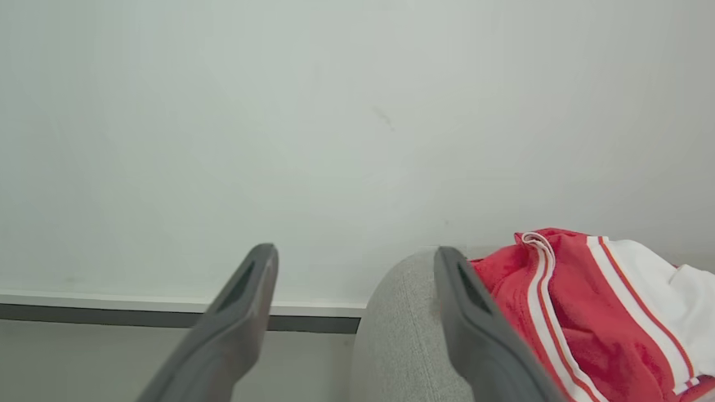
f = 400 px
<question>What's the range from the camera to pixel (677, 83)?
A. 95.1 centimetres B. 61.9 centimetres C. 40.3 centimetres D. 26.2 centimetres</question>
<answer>B.</answer>
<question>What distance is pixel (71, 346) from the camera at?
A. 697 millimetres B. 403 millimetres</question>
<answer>A.</answer>
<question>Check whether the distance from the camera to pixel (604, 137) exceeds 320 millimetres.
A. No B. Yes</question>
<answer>B.</answer>
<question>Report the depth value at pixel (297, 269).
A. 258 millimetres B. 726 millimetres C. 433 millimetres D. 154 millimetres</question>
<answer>B.</answer>
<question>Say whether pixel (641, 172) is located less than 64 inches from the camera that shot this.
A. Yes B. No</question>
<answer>A.</answer>
